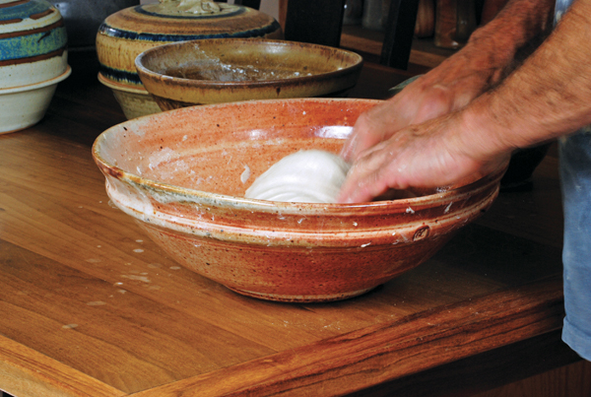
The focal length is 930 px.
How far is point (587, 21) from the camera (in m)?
0.716
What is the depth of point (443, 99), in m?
0.999
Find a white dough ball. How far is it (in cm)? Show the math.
Pixel: (301, 178)
Endpoints: (246, 190), (348, 169)
Size in the image = √((348 − 246)² + (190 − 169)²) = 104 px
Real size ≈ 10.5 cm
Distance from the camera = focal length × real size / size in the image = 930 × 10.5 / 104 = 93.9 cm
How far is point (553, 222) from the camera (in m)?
1.107
